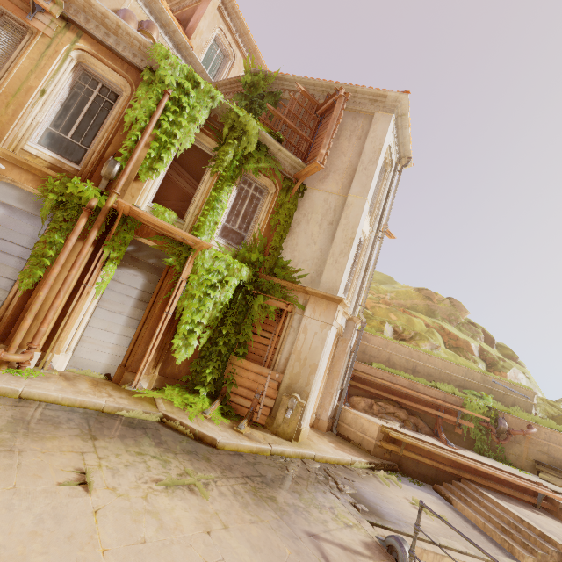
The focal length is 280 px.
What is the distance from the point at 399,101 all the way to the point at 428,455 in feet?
42.7

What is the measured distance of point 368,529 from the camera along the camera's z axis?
5.21 metres

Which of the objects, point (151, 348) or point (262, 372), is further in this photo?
point (262, 372)

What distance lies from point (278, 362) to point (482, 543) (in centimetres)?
637

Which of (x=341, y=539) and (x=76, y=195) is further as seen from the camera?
(x=76, y=195)

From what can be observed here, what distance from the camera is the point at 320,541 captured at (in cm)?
440

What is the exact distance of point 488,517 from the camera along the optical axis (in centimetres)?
746

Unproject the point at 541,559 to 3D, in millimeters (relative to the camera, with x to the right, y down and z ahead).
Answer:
(5758, 6166, 6215)

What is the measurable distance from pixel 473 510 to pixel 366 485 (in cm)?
330

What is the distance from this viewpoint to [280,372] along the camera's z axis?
895 cm

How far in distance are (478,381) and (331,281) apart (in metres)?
10.5

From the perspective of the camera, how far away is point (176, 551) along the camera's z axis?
3.29 meters

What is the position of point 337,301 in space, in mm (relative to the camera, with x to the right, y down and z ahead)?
(1852, 675, 9188)

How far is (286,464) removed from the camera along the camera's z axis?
271 inches

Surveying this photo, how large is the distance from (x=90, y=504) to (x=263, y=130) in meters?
10.1

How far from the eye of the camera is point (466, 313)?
84.2ft

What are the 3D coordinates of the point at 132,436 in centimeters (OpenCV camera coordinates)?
(-293, 307, 554)

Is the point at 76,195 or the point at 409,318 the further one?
the point at 409,318

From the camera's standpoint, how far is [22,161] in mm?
6680

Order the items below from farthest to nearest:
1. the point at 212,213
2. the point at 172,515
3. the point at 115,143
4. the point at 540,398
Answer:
1. the point at 540,398
2. the point at 212,213
3. the point at 115,143
4. the point at 172,515

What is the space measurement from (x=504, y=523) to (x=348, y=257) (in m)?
8.25

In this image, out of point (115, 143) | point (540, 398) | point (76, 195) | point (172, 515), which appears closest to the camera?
point (172, 515)

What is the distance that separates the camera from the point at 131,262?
8.16 metres
